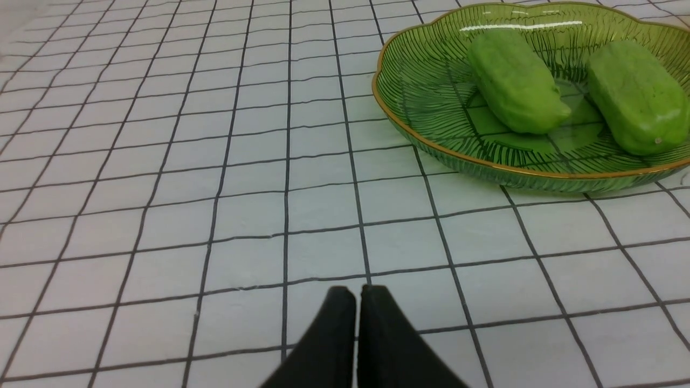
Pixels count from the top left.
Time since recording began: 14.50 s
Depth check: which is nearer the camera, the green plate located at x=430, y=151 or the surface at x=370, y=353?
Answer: The surface at x=370, y=353
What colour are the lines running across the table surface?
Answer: The lines are dark, close to black.
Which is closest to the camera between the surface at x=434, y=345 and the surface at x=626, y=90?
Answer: The surface at x=434, y=345
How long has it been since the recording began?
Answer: It has been 14.50 s since the recording began.
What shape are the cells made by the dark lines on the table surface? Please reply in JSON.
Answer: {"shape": "rectangular"}
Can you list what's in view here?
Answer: Green dish, two green vegetable-like objects, checked table surface, dark gripper tips
